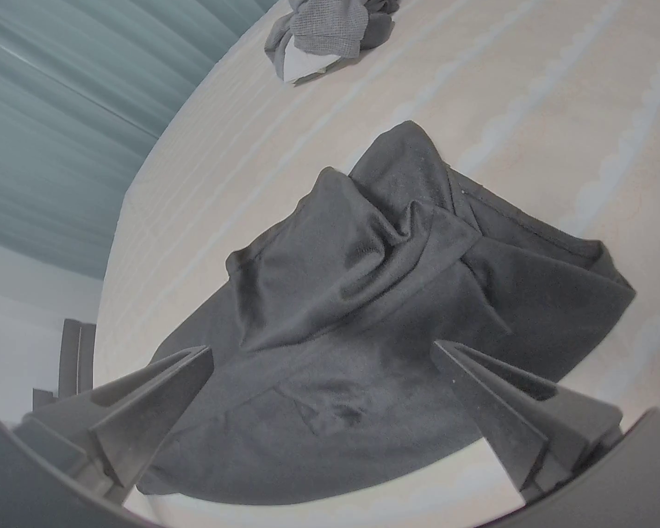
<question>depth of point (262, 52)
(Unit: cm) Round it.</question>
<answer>45 cm</answer>
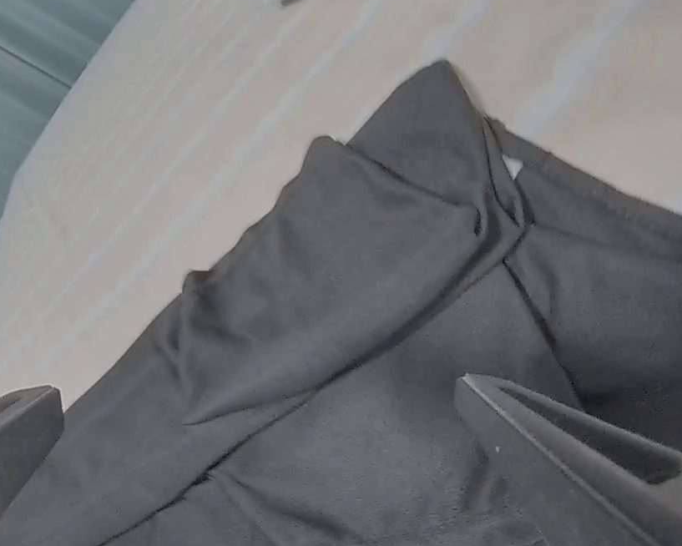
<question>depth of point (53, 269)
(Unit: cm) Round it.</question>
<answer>54 cm</answer>
